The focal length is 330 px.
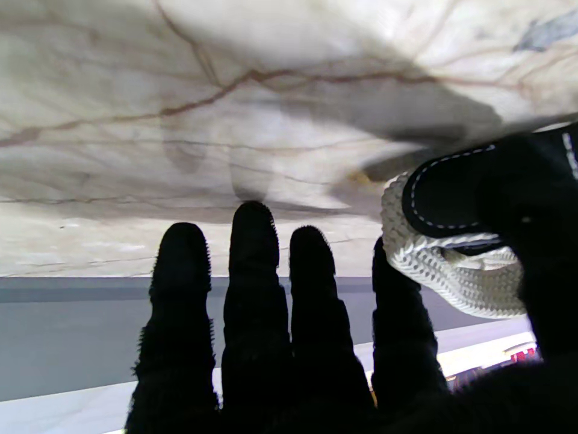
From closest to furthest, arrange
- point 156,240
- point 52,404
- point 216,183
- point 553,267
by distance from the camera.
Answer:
1. point 553,267
2. point 216,183
3. point 156,240
4. point 52,404

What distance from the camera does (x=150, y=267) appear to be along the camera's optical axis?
0.271 m

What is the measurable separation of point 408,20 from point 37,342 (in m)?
0.314

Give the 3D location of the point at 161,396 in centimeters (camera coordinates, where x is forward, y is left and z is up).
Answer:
(8.5, 3.2, -4.5)

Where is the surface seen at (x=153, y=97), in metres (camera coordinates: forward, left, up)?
(0.079, 0.031, 0.028)

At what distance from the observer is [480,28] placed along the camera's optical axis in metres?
0.063

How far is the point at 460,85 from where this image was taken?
78 millimetres

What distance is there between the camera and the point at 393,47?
0.067 m

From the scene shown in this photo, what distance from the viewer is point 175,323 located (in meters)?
0.099

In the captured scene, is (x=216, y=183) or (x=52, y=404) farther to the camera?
(x=52, y=404)

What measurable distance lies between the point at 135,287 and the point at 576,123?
32.3 cm

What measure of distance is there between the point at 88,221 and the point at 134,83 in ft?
0.345

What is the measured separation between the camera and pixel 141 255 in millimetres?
227

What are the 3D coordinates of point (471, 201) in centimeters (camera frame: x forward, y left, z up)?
(8.9, -5.2, 0.4)

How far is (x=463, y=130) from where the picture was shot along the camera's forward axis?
0.096 metres

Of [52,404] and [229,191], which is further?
[52,404]

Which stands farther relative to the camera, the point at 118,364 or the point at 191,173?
the point at 118,364

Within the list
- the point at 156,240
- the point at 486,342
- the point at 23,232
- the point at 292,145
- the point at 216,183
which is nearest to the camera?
the point at 292,145

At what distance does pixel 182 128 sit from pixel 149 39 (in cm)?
2.9

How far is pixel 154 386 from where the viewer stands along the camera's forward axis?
0.088 metres

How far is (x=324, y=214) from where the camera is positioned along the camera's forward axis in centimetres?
16.9

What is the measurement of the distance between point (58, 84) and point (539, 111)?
0.399ft

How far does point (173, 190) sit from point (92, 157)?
0.030 m
